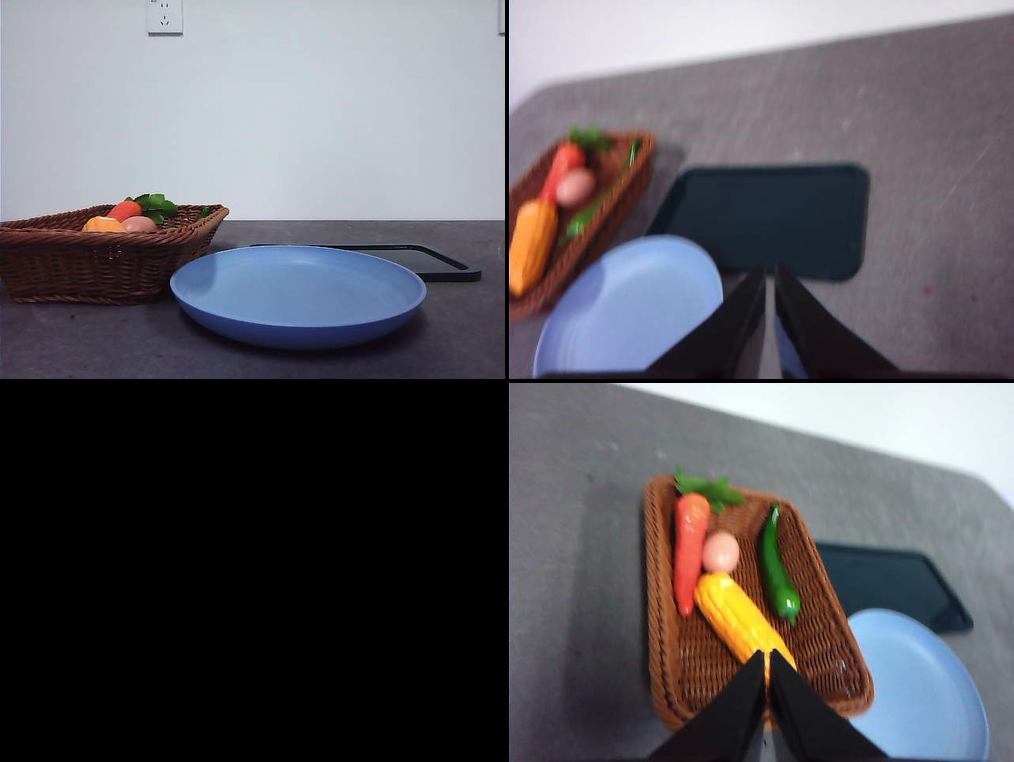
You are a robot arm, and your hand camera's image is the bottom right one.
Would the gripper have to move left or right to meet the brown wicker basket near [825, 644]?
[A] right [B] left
A
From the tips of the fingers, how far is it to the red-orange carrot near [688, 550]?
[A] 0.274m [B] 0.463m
A
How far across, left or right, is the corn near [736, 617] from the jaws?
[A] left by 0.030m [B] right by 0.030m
A
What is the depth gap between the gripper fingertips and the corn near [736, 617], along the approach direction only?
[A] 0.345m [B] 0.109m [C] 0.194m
C
